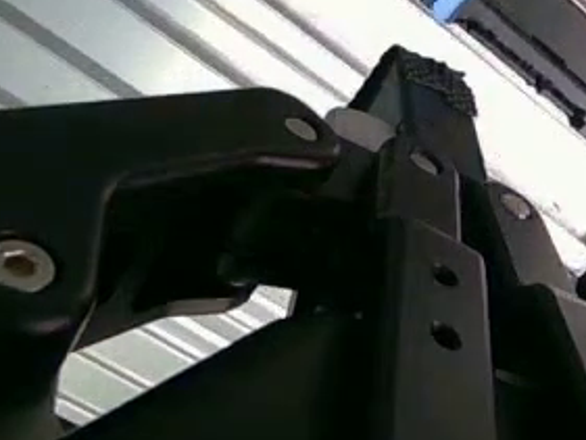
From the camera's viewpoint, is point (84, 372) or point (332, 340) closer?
point (332, 340)

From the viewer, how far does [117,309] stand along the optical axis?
10.0cm

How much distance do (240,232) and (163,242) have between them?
1.1 cm

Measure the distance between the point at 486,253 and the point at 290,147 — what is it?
3.1cm

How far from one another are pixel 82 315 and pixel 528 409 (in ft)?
0.154

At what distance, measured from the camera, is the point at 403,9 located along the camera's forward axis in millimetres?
339

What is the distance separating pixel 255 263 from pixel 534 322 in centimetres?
3.7

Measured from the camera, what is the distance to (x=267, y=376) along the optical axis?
0.081m

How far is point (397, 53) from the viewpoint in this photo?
0.166 meters

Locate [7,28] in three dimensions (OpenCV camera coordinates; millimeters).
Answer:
(-123, -84, 364)

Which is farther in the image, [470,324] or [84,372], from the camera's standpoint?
[84,372]

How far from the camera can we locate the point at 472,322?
0.087 m

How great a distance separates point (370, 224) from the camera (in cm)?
10.2

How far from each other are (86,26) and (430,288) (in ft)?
0.996

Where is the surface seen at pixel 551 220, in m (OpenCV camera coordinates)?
(0.127, 0.000, 0.399)

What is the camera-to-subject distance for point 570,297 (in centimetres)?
10.0

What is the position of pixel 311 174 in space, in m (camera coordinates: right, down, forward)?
(0.003, -0.006, 0.109)

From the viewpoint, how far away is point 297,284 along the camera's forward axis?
0.369 ft

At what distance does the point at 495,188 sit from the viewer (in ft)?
0.414

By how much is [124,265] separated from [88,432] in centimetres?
3.2
